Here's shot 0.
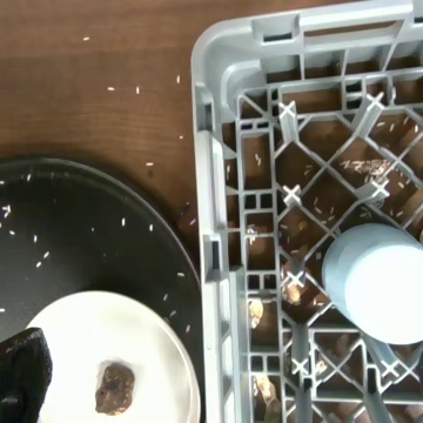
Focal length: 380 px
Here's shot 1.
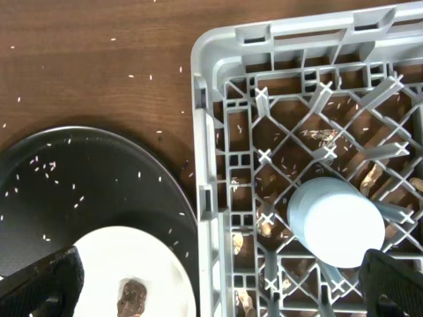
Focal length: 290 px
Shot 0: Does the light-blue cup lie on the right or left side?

right

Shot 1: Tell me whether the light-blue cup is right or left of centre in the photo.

right

